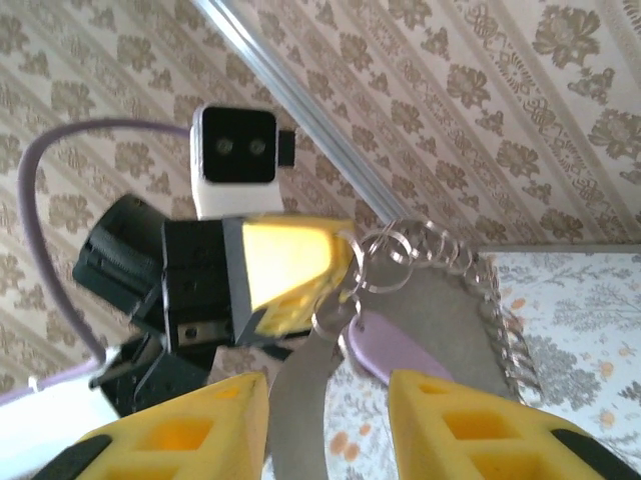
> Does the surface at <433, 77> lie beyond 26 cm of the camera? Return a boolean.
True
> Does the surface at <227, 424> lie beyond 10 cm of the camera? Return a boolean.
False
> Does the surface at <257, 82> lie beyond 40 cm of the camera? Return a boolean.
True
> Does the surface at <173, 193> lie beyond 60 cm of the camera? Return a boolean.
True
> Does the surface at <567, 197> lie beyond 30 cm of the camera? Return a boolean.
True
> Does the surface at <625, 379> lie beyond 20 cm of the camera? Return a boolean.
True
